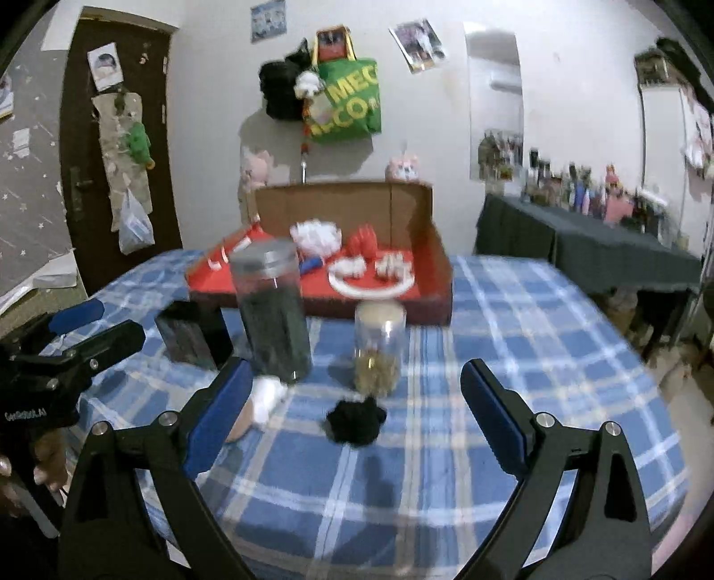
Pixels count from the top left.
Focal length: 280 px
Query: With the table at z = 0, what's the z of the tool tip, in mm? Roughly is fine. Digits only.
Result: 101
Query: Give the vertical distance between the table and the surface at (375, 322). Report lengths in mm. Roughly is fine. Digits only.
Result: 75
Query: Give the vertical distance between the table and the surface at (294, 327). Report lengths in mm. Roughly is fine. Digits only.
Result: 60
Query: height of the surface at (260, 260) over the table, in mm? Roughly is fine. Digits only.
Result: 123
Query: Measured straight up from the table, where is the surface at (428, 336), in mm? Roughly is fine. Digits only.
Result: 0
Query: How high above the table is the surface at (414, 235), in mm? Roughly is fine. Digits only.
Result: 33
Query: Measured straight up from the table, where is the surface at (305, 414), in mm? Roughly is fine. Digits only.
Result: 0
